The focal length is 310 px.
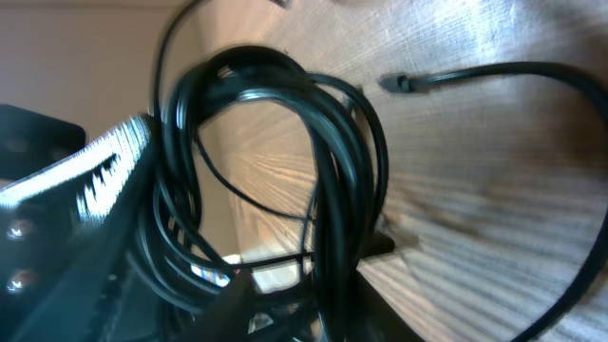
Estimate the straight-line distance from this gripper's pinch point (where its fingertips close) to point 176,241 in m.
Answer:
0.044

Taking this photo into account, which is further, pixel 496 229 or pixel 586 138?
pixel 496 229

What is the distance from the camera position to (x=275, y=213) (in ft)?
1.353

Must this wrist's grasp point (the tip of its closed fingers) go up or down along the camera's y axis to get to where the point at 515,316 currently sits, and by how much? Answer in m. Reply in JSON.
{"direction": "down", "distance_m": 0.019}

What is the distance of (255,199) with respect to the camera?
521mm

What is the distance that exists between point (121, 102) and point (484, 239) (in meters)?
0.812

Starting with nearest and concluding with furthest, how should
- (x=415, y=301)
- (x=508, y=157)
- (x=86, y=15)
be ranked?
(x=508, y=157)
(x=415, y=301)
(x=86, y=15)

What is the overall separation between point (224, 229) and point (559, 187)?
2.711 feet

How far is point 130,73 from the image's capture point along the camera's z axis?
735 mm

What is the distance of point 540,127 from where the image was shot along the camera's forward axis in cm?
9.2

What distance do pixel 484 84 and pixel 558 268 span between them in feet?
0.208

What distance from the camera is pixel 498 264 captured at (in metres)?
0.114

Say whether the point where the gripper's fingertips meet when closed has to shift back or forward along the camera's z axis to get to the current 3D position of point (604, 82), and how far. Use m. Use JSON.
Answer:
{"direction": "back", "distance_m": 0.018}

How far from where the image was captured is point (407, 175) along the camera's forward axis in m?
0.152

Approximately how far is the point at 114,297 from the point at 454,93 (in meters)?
0.140

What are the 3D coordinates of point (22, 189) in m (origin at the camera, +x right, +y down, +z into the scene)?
(-0.099, 0.007, 0.108)

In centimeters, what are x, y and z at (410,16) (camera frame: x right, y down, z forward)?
(4.7, -6.5, 12.9)

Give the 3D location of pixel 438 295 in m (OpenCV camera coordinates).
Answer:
(0.067, 0.061, 0.148)

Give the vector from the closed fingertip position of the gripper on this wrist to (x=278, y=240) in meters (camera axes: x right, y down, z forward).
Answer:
(-0.030, 0.061, 0.326)

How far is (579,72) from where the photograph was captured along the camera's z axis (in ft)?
0.264

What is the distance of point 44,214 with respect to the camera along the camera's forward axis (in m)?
0.104

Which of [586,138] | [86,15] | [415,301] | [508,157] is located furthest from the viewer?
[86,15]

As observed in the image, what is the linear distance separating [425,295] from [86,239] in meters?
0.150

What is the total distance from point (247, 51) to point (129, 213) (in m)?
0.062

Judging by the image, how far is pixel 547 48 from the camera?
0.086 metres

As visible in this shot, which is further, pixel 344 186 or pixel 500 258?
pixel 500 258

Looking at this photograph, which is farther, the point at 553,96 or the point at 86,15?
the point at 86,15
